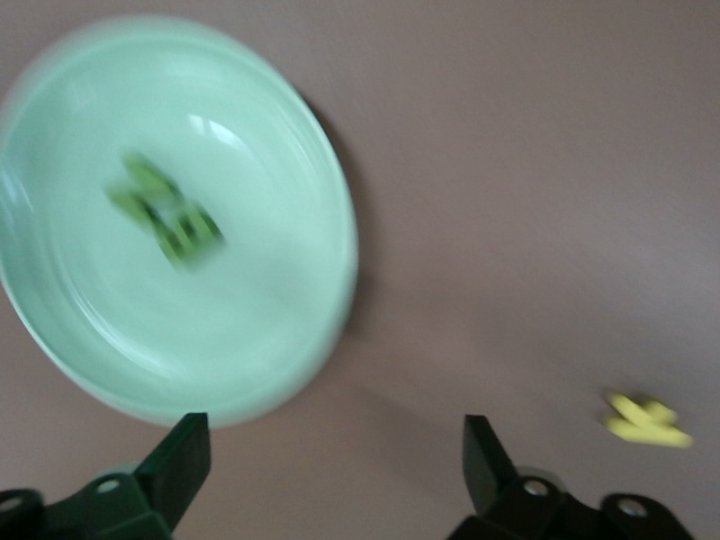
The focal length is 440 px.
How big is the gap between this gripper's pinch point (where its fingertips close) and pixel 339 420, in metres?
0.093

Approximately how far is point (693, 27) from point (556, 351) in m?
0.161

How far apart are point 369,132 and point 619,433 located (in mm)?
202

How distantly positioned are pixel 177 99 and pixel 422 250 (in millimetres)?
150

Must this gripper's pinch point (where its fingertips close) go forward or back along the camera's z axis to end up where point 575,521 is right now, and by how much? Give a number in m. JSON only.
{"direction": "back", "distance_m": 0.065}

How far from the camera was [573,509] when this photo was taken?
0.102 metres

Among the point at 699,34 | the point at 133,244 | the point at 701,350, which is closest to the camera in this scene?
the point at 699,34

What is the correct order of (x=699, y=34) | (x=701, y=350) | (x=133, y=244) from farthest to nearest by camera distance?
(x=133, y=244)
(x=701, y=350)
(x=699, y=34)

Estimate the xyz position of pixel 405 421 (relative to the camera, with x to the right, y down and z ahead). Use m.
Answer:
(0.024, 0.084, 0.248)

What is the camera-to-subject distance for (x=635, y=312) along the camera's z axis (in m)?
0.219

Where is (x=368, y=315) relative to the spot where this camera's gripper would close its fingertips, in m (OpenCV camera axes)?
(0.013, -0.040, 0.075)

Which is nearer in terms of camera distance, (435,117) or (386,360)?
(435,117)

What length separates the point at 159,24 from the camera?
226 millimetres

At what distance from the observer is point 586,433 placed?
235mm

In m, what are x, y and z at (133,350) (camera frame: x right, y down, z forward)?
(-0.135, 0.045, 0.255)

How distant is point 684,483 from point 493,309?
140 millimetres

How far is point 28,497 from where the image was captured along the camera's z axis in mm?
99

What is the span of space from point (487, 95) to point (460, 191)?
0.047 metres

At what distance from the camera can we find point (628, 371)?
0.738 ft

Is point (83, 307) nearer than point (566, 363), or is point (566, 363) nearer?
point (566, 363)

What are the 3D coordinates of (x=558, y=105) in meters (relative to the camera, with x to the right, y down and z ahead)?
(0.093, -0.081, 0.206)

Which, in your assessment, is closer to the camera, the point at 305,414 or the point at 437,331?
the point at 437,331

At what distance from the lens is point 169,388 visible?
248mm

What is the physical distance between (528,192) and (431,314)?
79mm

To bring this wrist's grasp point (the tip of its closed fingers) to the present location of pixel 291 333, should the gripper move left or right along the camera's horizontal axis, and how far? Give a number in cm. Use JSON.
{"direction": "left", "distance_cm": 2.8}

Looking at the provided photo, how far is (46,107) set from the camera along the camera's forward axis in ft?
0.735

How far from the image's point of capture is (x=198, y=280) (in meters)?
0.244
